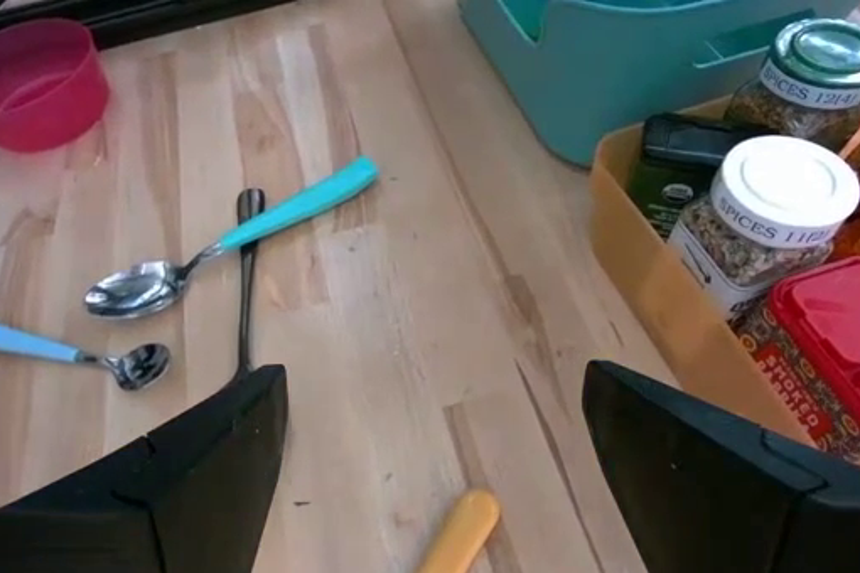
### From the wrist camera's view, which side of the white lid faces toward the gripper: left or right?
Left.

### If a perception system reported the white lid's side relative to the gripper in the camera view with left and right swapped by a bug, which side would it report, left or right?
Left.

### Drag the red-lidded container at (855,321) horizontally toward the nearest side edge of the frame. Which of its sides is at the front, right or left?
Right.

